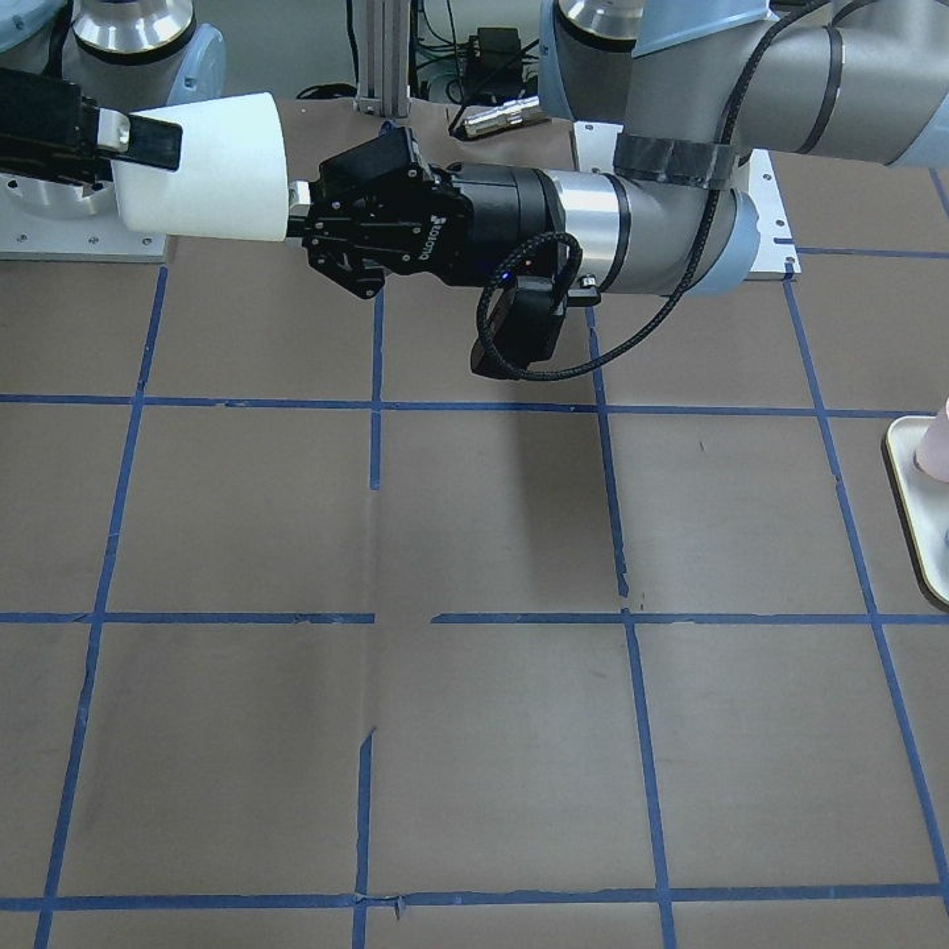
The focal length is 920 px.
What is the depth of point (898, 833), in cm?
77.4
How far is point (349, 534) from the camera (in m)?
0.895
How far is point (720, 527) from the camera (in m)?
0.913
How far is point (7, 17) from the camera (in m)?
0.877
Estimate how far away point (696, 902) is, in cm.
74.5
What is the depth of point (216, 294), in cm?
103.4
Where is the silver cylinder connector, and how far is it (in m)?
(516, 112), 1.180 m
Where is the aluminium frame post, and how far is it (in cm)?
(384, 27), 109.2 cm
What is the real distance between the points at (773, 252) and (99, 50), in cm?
75.7
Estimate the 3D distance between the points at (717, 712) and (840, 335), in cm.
47.6
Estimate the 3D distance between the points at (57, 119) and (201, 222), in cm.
9.3
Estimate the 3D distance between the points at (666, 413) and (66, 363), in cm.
64.5
